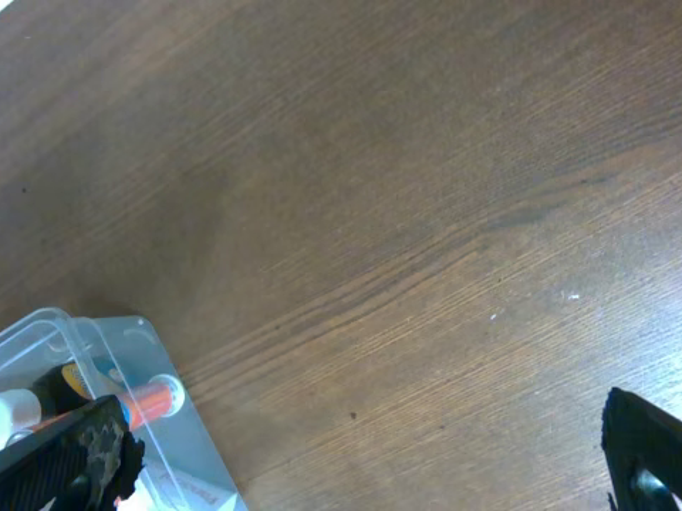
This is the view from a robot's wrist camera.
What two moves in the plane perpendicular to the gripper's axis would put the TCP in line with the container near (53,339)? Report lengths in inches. left: 8.0in and down: 4.5in
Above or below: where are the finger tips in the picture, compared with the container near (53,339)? below
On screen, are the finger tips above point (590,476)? yes
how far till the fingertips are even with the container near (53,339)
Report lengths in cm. roughly 18.9cm
